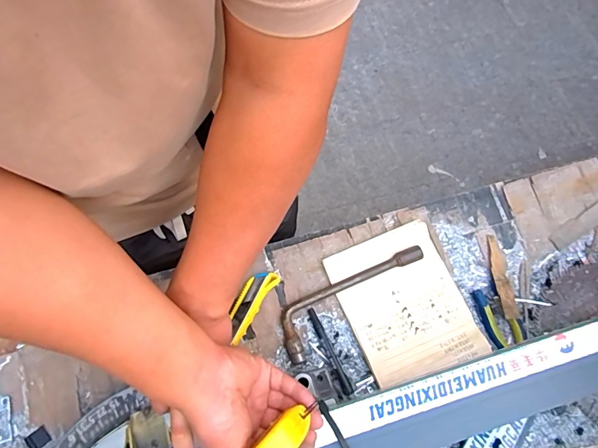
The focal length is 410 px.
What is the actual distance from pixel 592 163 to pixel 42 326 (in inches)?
32.77

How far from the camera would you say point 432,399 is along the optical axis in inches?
18.82

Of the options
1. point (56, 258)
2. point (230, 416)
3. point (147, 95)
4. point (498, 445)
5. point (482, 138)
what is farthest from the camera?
point (482, 138)

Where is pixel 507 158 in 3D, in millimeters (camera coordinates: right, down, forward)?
(774, -243, 1518)

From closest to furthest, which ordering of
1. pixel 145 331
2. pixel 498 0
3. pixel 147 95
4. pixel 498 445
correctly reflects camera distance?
pixel 147 95 < pixel 145 331 < pixel 498 445 < pixel 498 0

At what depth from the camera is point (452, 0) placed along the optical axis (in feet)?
5.992

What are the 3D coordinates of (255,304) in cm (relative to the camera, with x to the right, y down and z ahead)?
(-6.5, 12.2, 61.6)

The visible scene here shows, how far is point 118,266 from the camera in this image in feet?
1.055

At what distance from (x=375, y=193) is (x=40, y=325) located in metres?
1.283

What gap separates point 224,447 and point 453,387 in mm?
274

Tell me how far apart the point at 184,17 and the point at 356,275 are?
471mm

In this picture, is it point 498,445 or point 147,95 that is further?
point 498,445

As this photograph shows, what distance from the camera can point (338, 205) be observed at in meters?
1.450

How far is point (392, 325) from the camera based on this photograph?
2.043ft

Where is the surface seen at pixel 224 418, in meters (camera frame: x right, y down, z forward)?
(-0.069, 0.179, 0.375)

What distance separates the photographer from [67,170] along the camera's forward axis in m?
0.288

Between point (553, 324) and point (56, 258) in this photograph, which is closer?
point (56, 258)

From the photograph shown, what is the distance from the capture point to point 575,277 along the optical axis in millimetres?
666

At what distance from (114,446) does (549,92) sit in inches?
72.67

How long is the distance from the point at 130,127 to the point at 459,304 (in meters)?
0.540

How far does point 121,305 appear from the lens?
0.317m

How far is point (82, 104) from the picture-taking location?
25.5 cm

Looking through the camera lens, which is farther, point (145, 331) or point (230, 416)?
point (230, 416)
